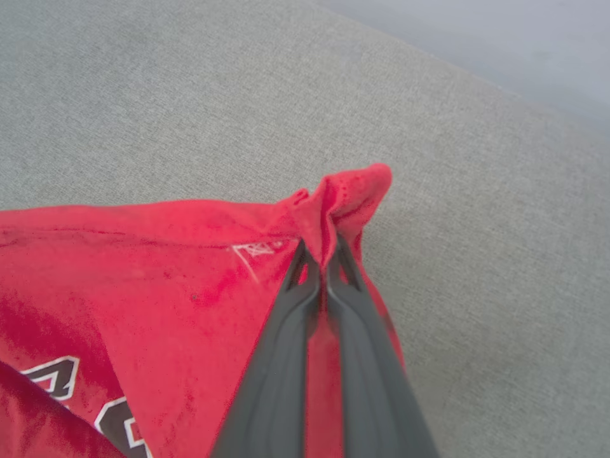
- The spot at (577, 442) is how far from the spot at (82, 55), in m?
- about 0.502 metres
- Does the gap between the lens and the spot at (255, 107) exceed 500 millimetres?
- no
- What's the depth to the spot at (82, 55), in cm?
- about 28.9 centimetres
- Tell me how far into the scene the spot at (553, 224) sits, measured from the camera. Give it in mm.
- about 224 millimetres
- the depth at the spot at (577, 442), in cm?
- about 18.8 centimetres
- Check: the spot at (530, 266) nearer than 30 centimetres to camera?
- yes
